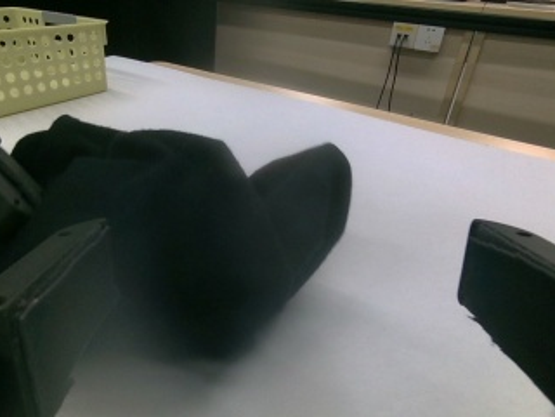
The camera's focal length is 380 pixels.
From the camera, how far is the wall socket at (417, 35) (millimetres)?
It's 1331 millimetres away.

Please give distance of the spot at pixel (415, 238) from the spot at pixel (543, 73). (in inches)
51.3 inches

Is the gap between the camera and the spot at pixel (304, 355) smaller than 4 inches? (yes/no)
no

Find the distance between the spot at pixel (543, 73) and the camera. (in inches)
Depth: 48.6 inches.

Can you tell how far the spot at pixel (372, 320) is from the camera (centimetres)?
I'd say 19.5 centimetres.

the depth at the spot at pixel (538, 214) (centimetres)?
I'd say 29.6 centimetres.

